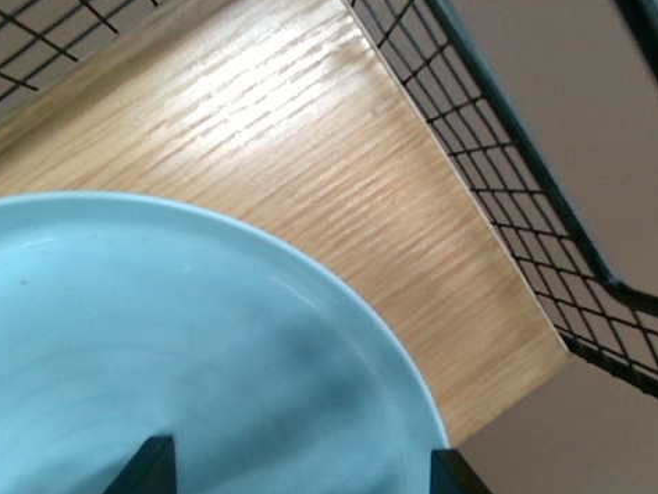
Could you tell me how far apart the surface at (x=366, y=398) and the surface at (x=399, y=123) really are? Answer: ~7.8cm
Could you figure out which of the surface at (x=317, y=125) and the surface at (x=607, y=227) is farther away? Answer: The surface at (x=607, y=227)
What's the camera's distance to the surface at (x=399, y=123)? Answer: ~15.4cm
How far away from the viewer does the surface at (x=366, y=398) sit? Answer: ~14.6cm
